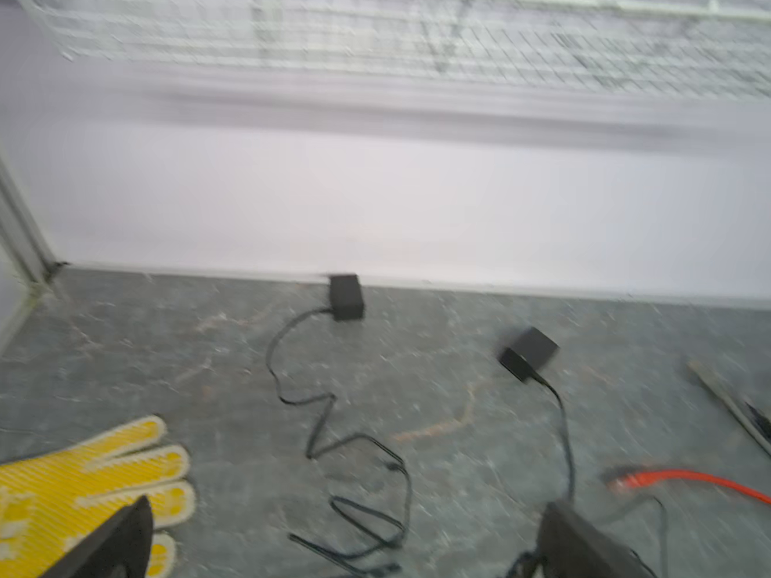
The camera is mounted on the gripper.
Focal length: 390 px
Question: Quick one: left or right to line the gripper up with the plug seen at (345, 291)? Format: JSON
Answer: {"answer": "right"}

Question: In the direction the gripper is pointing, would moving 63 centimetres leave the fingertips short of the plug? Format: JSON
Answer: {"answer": false}

